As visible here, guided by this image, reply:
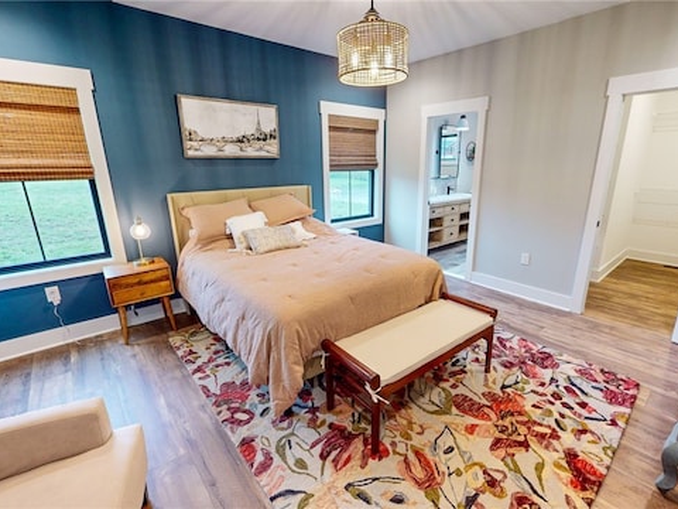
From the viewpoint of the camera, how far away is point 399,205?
4811mm

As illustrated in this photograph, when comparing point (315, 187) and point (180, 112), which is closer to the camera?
point (180, 112)

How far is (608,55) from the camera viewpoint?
104 inches

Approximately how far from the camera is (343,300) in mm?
2019

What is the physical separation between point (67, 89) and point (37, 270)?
142 cm

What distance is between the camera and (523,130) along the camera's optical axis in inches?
128

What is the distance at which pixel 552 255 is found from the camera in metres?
3.26

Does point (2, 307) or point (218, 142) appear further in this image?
point (218, 142)

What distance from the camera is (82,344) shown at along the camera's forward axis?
2894 mm

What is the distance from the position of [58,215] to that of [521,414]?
3.76m

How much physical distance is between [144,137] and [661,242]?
6696 millimetres

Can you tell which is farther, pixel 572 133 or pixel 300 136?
pixel 300 136

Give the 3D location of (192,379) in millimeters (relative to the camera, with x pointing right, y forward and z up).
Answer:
(-1011, 2389, -873)

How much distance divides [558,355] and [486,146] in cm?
228

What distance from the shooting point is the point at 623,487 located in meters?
1.47

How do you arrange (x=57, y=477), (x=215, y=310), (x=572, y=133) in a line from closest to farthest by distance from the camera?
(x=57, y=477)
(x=215, y=310)
(x=572, y=133)

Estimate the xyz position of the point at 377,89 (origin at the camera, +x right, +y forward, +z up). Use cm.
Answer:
(55, 449, 225)

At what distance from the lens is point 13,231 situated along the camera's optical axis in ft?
9.02

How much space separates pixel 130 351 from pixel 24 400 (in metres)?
0.64

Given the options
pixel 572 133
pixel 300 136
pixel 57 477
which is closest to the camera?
pixel 57 477

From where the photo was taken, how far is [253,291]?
82.5 inches

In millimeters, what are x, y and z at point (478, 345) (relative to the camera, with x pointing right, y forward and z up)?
(1156, 2658, -748)

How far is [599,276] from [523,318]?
77.0 inches
